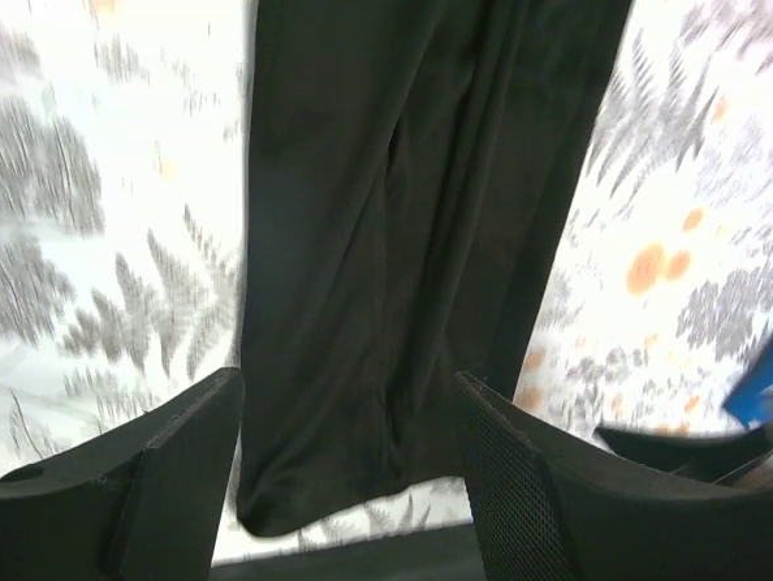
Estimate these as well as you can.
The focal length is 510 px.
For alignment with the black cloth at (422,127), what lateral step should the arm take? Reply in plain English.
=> About 3.9 centimetres to the right.
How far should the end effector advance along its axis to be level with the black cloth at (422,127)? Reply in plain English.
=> 15.7 centimetres from the fingertips.
